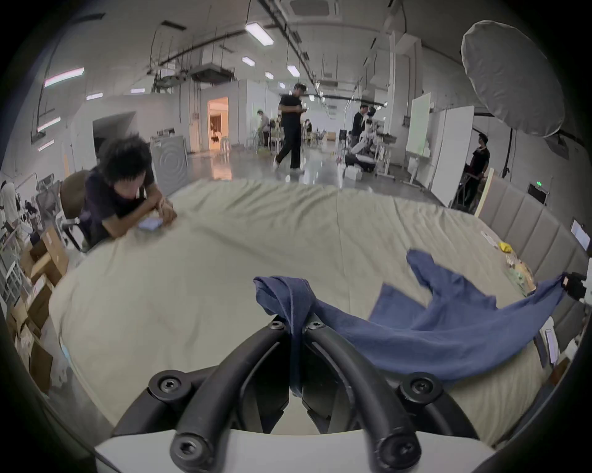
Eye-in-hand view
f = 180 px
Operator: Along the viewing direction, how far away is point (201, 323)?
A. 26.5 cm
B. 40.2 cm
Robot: A.
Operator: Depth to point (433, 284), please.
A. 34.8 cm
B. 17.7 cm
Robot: A.
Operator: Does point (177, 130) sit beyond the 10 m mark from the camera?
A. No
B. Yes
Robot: A.
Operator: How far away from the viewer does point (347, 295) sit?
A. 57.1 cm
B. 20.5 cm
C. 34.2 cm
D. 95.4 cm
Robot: C.
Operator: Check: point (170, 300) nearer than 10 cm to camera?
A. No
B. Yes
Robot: A.
